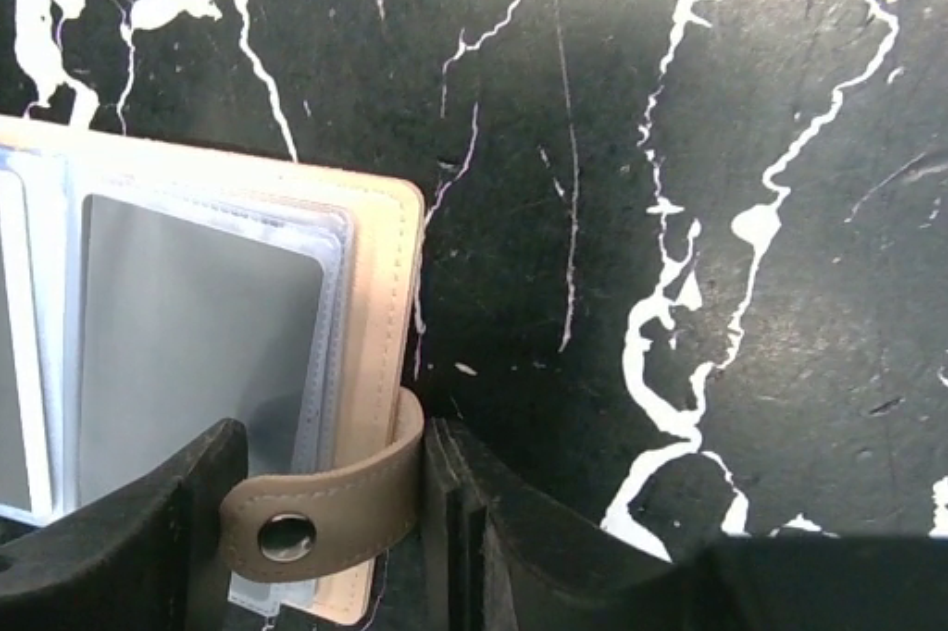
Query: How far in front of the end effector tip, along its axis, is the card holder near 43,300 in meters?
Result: ~0.028m.
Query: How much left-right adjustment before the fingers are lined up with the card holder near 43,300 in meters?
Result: Left by 0.063m.
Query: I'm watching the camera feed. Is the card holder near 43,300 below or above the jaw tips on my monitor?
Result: Above.
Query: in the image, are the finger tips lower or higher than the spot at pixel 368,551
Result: Higher.
